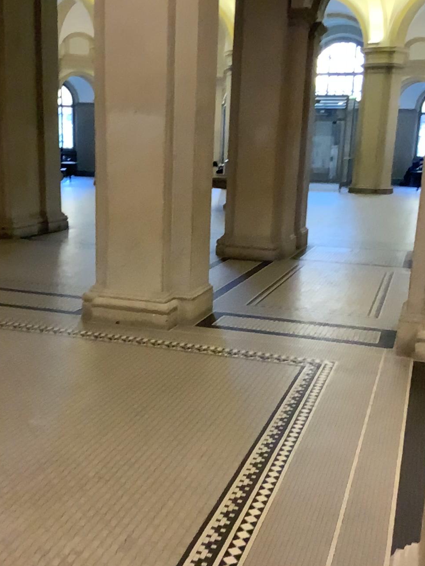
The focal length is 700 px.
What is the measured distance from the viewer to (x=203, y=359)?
16.0ft

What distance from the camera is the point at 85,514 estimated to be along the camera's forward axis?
2.79 metres

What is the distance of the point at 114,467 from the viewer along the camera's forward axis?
3221mm

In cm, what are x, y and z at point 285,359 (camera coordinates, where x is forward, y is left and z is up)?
(490, -51, -54)

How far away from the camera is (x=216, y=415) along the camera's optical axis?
3908mm

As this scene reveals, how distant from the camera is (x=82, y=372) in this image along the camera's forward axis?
4521mm

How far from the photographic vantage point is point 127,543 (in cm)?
260

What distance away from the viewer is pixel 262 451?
11.4ft

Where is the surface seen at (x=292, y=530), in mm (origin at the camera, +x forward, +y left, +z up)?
(2749, -316, -985)

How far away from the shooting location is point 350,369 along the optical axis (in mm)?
4712

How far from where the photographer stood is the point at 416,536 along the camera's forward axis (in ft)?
8.48

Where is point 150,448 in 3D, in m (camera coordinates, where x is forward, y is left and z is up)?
(3.45, 0.31, -0.83)
